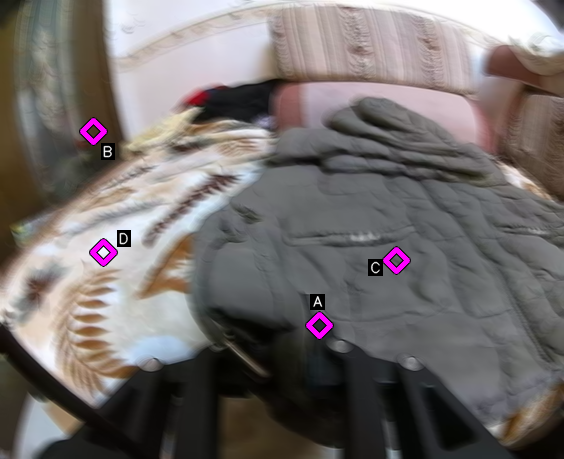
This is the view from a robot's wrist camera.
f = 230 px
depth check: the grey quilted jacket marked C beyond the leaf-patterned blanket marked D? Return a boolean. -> false
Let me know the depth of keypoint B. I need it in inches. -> 31.1 inches
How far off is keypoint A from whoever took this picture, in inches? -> 3.5 inches
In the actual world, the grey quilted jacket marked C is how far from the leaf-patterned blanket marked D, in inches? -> 13.9 inches
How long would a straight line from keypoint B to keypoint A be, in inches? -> 50.4 inches
